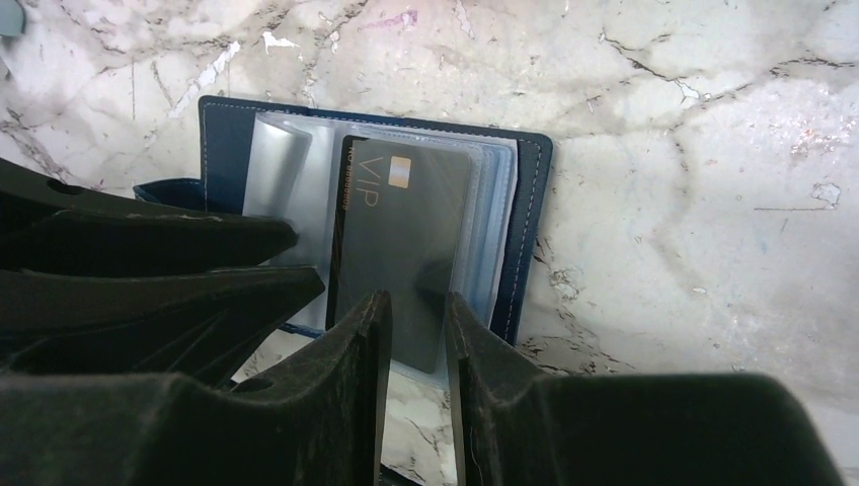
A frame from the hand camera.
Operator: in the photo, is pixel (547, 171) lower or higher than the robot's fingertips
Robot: higher
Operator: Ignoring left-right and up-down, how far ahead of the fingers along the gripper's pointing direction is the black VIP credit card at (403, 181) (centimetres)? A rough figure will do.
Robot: 5
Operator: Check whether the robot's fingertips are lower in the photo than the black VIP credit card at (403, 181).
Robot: yes
